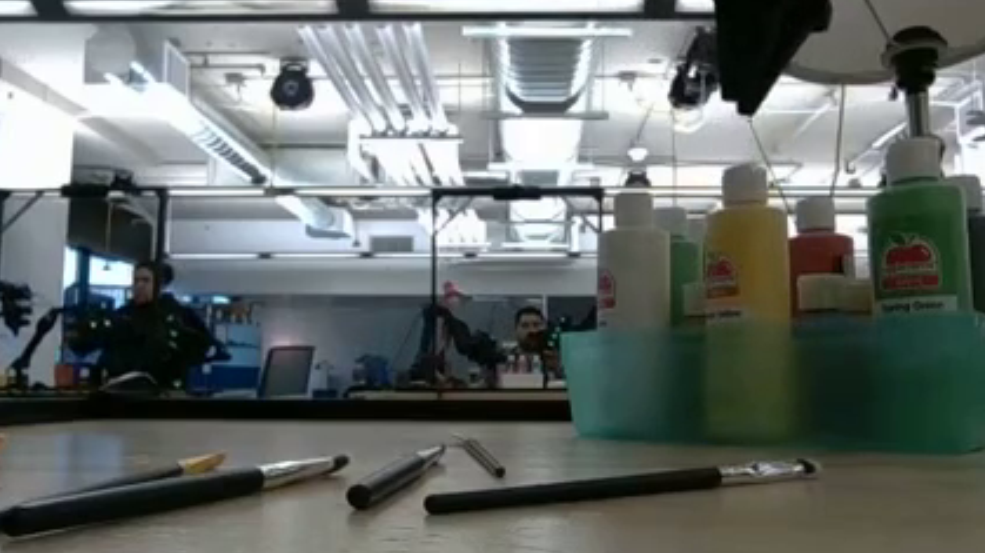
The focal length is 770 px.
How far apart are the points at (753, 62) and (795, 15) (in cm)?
7.4
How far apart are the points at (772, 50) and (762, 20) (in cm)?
6.3
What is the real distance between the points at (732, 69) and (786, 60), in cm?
6.0
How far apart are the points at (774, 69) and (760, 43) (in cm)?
5.6
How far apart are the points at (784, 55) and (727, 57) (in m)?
0.061
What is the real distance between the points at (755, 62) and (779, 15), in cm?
2.8
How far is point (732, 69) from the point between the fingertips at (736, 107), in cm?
3.3
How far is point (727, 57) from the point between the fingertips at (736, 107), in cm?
3.8
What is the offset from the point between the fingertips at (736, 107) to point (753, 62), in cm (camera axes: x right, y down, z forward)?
0.0, -1.7, -3.4
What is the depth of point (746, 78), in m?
0.451
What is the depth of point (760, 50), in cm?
44.2
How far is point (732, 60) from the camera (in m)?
0.452
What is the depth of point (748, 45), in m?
0.445
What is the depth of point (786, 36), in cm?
49.1
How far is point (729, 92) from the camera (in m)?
0.457
